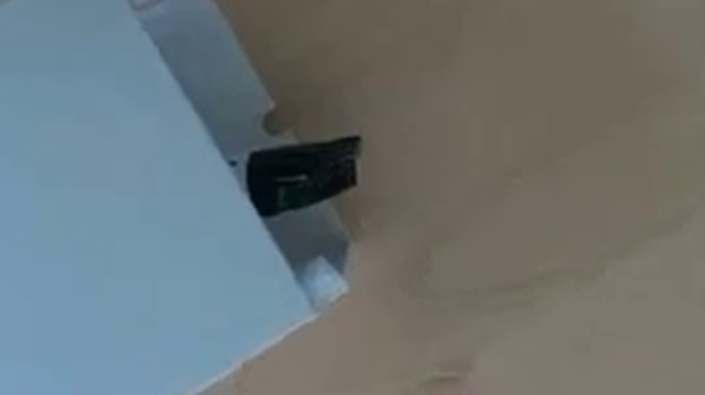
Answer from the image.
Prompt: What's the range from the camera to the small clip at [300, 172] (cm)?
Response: ~13.3 centimeters

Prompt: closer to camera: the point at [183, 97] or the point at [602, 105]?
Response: the point at [183, 97]

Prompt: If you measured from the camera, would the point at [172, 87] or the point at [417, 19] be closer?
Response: the point at [172, 87]

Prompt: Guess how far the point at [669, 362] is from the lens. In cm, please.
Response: ~15.1 centimeters

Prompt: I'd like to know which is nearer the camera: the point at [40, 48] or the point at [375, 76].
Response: the point at [40, 48]

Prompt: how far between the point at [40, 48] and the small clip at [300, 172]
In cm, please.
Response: ~4.6 centimeters

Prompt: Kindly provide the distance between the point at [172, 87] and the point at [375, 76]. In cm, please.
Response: ~5.7 centimeters

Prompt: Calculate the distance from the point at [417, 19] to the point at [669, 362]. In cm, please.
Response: ~7.7 centimeters

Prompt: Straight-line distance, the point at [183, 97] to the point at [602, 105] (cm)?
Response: ~8.2 centimeters

